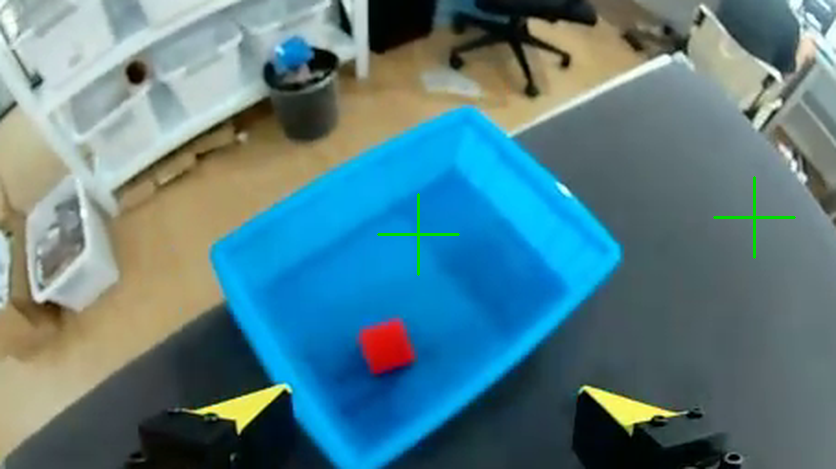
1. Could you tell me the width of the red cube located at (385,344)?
The red cube located at (385,344) is roughly 31 millimetres across.
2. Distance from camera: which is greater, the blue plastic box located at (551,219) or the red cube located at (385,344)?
Of the pair the blue plastic box located at (551,219) and the red cube located at (385,344), the one farther out is the blue plastic box.
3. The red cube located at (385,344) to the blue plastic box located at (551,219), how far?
The distance of the red cube located at (385,344) from the blue plastic box located at (551,219) is about 152 millimetres.
